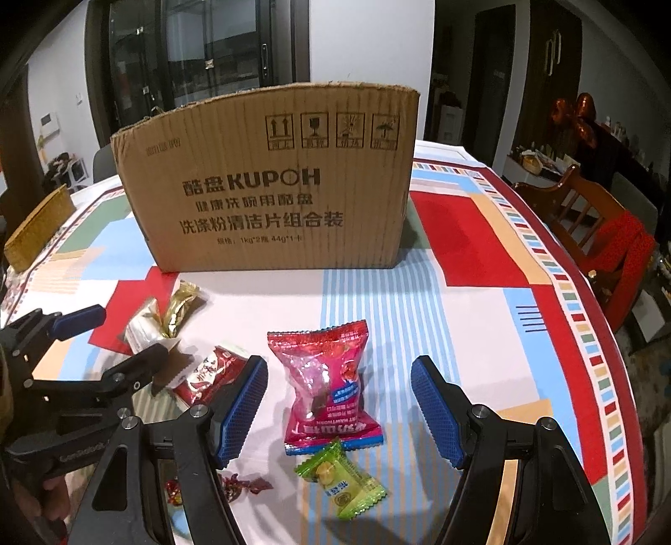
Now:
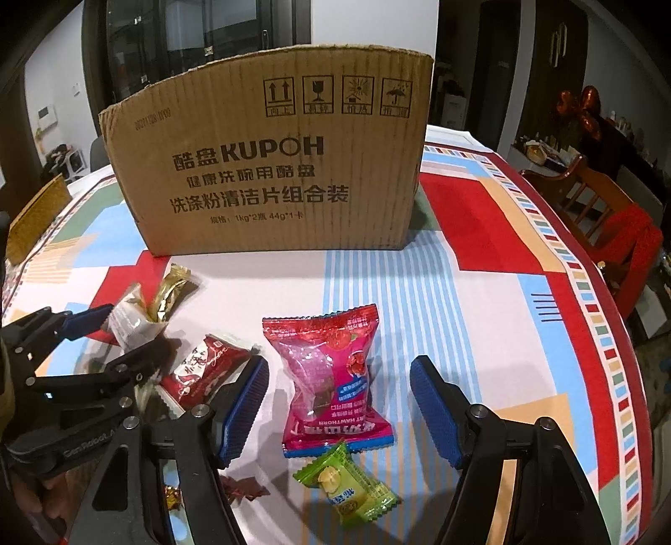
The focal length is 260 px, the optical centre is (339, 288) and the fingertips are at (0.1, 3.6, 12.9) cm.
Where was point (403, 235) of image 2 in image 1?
[394, 255]
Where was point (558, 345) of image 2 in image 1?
[541, 354]
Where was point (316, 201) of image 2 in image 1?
[314, 225]
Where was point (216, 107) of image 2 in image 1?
[222, 139]
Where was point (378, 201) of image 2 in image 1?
[370, 225]
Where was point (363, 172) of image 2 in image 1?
[356, 199]
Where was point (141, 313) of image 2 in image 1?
[155, 327]
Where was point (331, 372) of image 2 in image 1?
[327, 378]
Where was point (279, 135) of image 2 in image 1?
[280, 167]
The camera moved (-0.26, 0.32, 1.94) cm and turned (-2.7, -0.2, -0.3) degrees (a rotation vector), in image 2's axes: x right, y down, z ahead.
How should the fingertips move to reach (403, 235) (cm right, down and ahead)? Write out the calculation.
Match in image 1: (394, 255)
Lens distortion: small
With the camera's turn undone = (394, 255) rotated by (2.7, 0.2, 0.3) degrees = (396, 243)
Parallax in y = 243 - 235 = 8 px, too small to triangulate
Depth by eye ≈ 19.4 cm
Right of the camera ≈ 5.0 cm
Down from the camera ≈ -4.1 cm
Offset = (right, down, depth) - fingertips = (5.0, -4.1, 19.4) - (0.1, 3.6, 12.9) = (4.9, -7.7, 6.5) cm
If I closed now, would that point be between the fingertips? no
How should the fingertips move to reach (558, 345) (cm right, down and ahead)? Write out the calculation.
Match in image 1: (541, 354)
Lens distortion: too large to triangulate
Depth by eye ≈ 14.8 cm
Right of the camera ≈ 17.5 cm
Down from the camera ≈ 4.5 cm
Offset = (right, down, depth) - fingertips = (17.5, 4.5, 14.8) - (0.1, 3.6, 12.9) = (17.4, 0.9, 1.9) cm
If I closed now, would that point be between the fingertips? no
